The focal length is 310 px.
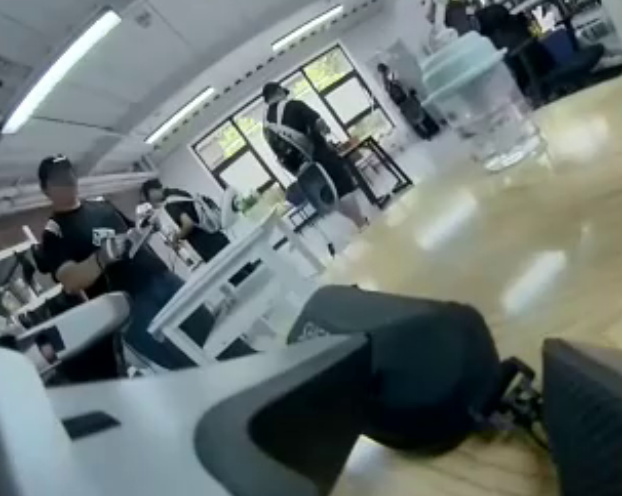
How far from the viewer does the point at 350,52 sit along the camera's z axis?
502.7 centimetres

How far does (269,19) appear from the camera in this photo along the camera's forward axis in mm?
3744

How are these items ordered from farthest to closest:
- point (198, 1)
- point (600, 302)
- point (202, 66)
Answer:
1. point (202, 66)
2. point (198, 1)
3. point (600, 302)

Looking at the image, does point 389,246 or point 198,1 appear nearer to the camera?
point 389,246

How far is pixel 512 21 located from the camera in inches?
59.17

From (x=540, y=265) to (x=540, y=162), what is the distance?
0.15 m

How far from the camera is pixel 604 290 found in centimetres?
9.9

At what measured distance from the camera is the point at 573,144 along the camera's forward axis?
0.20m

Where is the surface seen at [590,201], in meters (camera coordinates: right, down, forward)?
(0.173, -0.024, 0.140)

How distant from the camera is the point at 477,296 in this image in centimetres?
17.8

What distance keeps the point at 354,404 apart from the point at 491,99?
0.29m

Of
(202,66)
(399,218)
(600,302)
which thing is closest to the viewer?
(600,302)

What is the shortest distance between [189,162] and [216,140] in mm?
610

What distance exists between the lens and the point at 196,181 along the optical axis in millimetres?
5750

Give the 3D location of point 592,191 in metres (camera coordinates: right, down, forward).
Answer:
(0.182, -0.032, 0.145)

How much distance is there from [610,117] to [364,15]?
20.514 feet

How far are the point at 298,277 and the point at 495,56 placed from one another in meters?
1.16

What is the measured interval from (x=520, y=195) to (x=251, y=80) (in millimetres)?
5941

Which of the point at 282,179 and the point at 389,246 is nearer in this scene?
the point at 389,246

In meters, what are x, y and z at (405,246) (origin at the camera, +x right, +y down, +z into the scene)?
(0.101, 0.001, 0.333)

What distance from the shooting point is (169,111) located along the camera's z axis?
4.65 meters

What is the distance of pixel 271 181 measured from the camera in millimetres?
5795

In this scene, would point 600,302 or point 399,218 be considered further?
point 399,218
